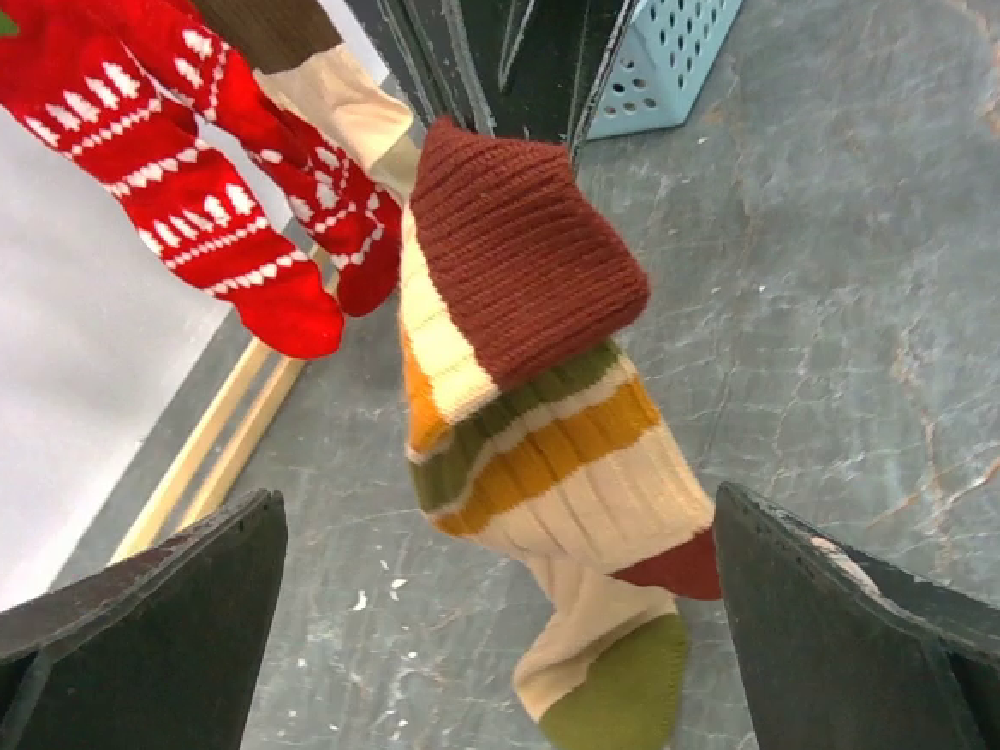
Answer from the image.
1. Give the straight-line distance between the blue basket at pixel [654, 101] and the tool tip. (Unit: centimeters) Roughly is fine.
38 centimeters.
